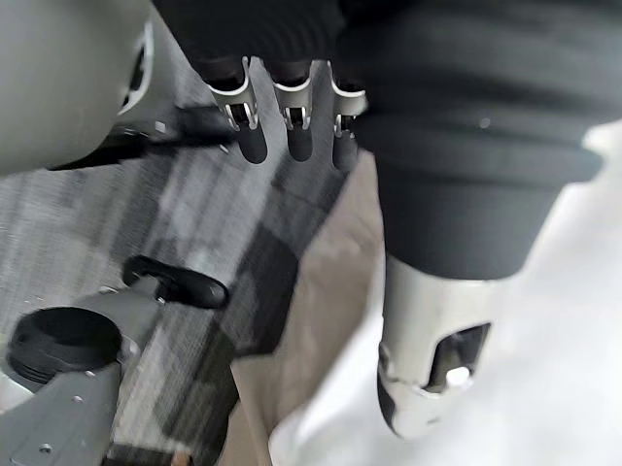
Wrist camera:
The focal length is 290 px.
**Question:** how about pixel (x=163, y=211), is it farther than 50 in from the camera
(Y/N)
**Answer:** N.

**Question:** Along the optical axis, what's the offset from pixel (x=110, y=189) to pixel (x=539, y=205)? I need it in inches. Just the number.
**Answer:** -20.2

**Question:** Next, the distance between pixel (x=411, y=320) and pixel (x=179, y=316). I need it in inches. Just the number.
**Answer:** 26.5

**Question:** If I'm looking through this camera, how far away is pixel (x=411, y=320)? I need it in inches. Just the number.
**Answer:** 2.7

